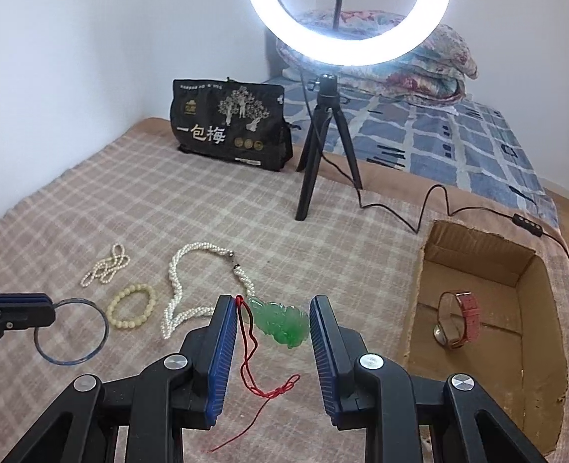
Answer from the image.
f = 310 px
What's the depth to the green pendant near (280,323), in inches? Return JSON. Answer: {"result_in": 4.6}
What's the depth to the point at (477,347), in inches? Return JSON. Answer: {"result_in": 10.4}
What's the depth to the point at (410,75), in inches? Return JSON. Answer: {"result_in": 36.2}
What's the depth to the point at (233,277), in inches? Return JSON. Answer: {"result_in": 13.5}
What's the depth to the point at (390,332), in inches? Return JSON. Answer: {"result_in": 11.4}
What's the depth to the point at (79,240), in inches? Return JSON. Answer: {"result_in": 14.5}
